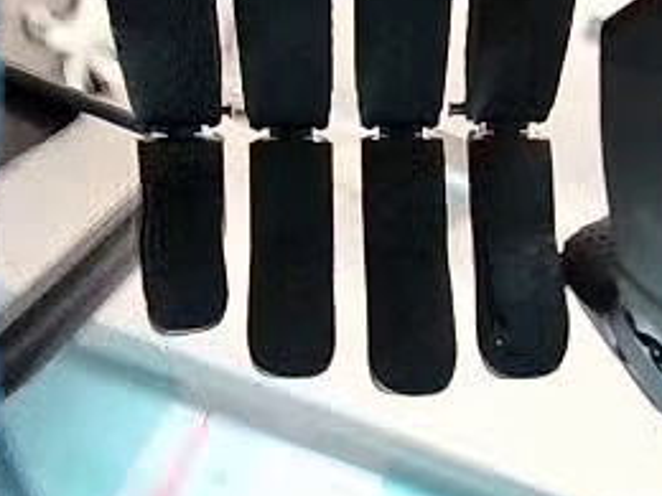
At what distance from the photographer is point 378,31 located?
0.120 metres

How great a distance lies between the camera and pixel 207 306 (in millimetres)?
138

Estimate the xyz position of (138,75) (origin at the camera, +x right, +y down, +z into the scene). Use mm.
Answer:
(-30, -28, 124)

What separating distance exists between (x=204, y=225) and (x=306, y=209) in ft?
0.059

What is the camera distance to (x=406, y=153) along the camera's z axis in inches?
5.26

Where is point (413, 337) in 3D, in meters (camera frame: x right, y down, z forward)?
(0.015, 0.015, 0.132)

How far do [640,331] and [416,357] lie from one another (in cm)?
4.2

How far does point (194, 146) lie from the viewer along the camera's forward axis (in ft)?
0.440

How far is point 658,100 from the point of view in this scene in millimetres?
74

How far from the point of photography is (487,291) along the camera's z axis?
133 millimetres

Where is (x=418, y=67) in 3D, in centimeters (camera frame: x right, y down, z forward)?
(1.5, -3.0, 12.6)

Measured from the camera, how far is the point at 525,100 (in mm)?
134

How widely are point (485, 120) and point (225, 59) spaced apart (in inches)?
1.90

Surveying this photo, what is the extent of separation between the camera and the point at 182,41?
0.388ft

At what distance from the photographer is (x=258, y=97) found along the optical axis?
0.126m
